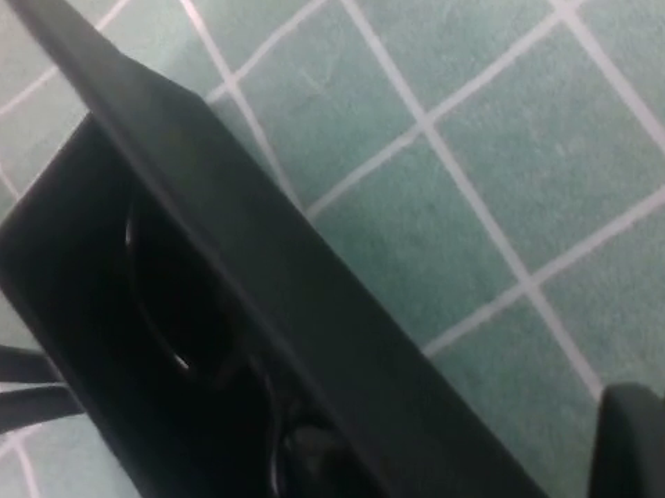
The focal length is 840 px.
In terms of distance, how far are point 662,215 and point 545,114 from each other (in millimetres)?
37

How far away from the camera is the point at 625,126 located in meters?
0.19

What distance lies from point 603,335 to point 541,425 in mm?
25

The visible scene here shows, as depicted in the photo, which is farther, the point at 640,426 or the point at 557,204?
the point at 557,204

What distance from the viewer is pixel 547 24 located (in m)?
0.21

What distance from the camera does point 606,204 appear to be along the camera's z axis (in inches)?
7.55

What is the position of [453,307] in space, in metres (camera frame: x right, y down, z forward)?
(0.029, 0.014, 0.203)

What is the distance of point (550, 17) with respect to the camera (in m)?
0.21

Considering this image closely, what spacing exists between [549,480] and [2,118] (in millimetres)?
214

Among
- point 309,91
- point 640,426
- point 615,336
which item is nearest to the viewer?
point 640,426

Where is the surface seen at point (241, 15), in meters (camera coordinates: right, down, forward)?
(-0.026, -0.068, 0.251)

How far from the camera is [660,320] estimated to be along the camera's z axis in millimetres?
181

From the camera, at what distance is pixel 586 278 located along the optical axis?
0.624ft

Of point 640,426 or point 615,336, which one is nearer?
point 640,426

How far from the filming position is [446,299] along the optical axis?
20.4 centimetres

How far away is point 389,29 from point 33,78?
0.425ft

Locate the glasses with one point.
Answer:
[180, 323]

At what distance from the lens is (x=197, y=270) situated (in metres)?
0.23
